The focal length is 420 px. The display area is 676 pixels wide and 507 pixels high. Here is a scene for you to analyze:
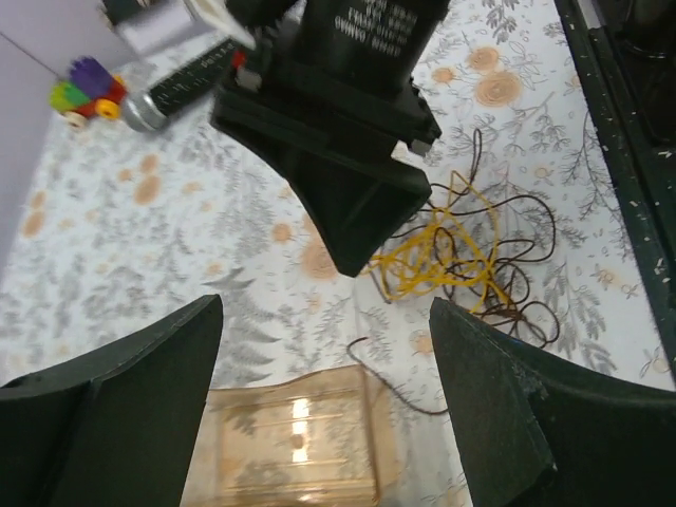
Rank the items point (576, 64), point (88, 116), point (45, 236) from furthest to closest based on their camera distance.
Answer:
point (88, 116) > point (45, 236) > point (576, 64)

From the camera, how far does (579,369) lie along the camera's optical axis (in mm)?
85

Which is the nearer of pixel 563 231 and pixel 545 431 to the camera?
pixel 545 431

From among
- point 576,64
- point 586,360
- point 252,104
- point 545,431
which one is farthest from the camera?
point 576,64

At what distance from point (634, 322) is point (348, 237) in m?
0.208

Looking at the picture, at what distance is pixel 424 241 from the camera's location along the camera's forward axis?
34.7cm

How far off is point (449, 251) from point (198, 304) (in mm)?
248

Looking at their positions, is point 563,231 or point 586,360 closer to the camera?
point 586,360

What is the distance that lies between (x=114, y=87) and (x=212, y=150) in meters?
0.216

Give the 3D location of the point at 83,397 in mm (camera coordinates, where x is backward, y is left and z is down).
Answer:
(-66, 40, 23)

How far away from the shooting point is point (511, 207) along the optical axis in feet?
1.086

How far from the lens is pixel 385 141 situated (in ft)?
0.605

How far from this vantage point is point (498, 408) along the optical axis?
0.090m

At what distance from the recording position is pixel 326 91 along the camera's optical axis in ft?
0.551

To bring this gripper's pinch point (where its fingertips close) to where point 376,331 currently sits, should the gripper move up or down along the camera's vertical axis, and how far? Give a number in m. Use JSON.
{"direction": "down", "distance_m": 0.042}

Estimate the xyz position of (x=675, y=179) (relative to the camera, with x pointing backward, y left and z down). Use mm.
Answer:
(-298, -251, -57)

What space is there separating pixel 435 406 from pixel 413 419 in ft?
0.063

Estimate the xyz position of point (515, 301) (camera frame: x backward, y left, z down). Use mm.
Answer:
(-305, -138, 33)

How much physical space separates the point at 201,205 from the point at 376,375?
0.270 m

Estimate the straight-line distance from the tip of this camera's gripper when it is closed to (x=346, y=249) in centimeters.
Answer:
8.0

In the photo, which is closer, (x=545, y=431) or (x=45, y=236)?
(x=545, y=431)

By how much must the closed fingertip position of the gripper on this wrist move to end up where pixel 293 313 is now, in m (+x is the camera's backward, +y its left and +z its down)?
(-0.220, 0.031, 0.032)

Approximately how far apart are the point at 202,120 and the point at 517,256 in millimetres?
397

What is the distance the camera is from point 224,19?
166 mm

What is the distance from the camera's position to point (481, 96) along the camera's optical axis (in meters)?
0.379

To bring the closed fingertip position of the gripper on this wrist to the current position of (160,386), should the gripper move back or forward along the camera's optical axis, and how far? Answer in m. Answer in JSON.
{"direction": "back", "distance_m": 0.054}

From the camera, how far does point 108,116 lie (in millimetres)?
580
